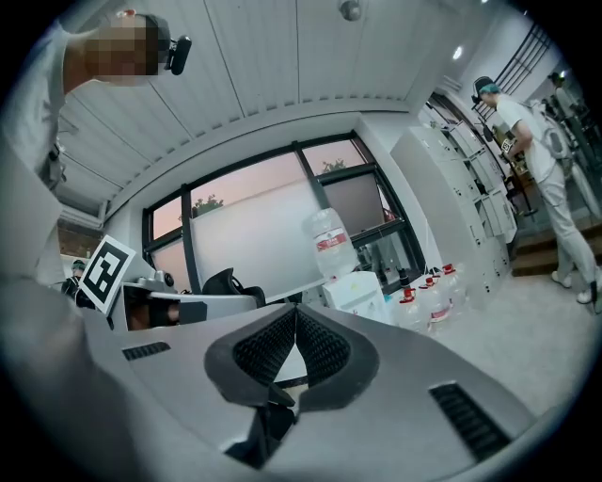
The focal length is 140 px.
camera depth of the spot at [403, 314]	0.90 meters
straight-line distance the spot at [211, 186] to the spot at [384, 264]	2.57 meters
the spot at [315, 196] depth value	1.63 meters
